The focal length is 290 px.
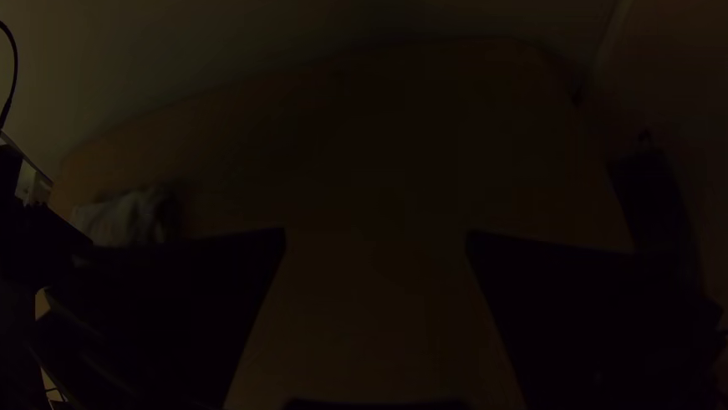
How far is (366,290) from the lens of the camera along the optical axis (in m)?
0.26

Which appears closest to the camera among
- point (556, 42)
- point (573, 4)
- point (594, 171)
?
point (594, 171)

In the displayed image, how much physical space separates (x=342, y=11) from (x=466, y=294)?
0.39 meters

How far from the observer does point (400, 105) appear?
1.078 ft

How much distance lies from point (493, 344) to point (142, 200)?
434 mm

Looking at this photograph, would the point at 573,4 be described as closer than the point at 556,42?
Yes

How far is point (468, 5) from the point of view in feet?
1.09

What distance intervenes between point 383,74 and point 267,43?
0.626ft

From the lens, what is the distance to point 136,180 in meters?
0.37

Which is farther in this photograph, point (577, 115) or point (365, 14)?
point (365, 14)

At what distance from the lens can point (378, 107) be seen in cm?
33.2

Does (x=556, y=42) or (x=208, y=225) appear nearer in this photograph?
(x=208, y=225)

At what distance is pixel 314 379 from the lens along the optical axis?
23.1 centimetres

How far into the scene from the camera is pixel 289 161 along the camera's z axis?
32.2 cm

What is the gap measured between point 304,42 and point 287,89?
85mm

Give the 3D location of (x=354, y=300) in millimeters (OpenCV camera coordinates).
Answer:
(-9, 89, 255)

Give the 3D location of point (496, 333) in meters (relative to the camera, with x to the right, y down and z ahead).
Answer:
(0.116, 0.120, 0.222)

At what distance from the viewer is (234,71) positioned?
0.41m

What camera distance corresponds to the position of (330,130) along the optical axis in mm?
330

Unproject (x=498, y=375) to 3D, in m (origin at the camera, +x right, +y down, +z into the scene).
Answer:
(0.116, 0.159, 0.205)

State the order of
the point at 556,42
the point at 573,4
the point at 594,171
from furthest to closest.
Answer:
the point at 556,42 > the point at 573,4 > the point at 594,171

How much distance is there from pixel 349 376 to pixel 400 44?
44.8cm

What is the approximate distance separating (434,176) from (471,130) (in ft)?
0.24
